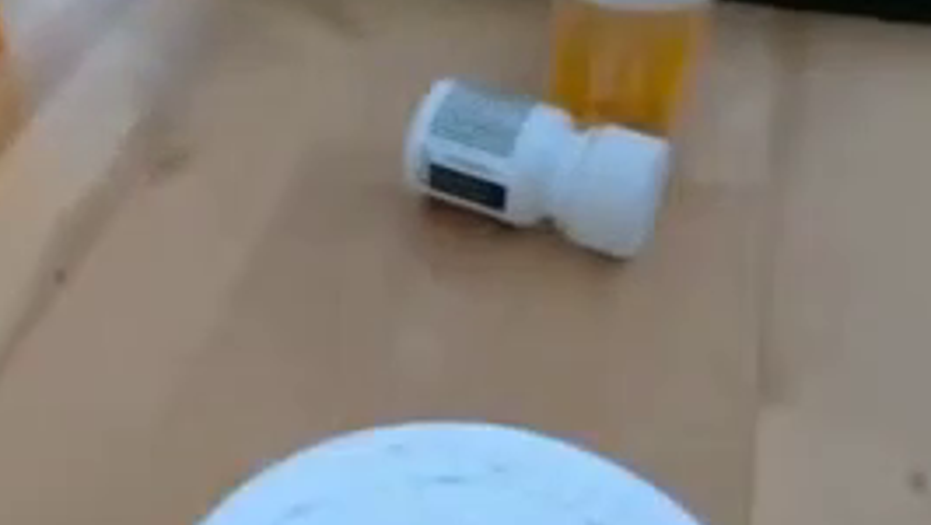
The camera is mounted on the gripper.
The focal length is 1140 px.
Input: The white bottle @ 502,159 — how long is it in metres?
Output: 0.072m
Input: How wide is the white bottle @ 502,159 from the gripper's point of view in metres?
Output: 0.033m
